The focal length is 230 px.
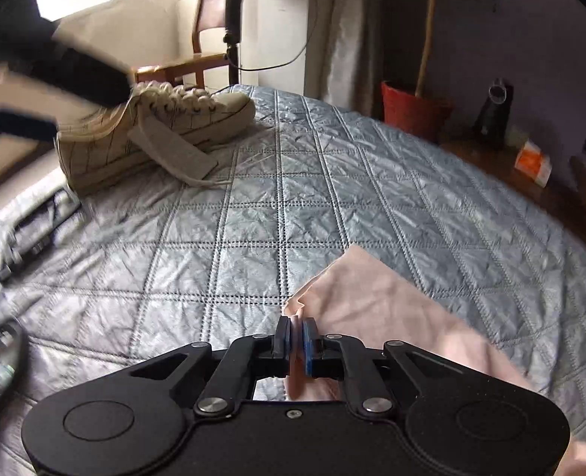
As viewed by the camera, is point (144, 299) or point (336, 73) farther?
point (336, 73)

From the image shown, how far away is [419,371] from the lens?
0.204 ft

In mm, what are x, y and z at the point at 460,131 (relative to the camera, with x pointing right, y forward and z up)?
(602, 665, 397)

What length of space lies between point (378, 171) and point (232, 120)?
0.588 ft

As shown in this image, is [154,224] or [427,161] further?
[427,161]

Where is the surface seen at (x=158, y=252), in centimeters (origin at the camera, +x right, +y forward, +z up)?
(-10.2, 16.3, -1.0)

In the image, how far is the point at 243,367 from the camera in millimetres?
71

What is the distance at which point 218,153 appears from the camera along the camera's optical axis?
25.6 centimetres

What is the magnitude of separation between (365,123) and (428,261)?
251 millimetres

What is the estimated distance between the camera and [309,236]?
172mm

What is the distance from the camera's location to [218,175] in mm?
225

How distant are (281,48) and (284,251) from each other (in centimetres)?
82.6

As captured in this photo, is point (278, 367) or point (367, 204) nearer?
point (278, 367)

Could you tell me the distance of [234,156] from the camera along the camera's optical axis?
0.817 ft

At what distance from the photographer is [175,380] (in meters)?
0.058

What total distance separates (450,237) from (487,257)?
0.040 m

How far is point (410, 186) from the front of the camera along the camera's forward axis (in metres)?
0.216

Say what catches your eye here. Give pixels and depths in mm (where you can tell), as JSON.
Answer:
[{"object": "grey quilted bed cover", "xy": [257, 219], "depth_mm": 184}, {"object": "pink garment", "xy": [384, 305]}]
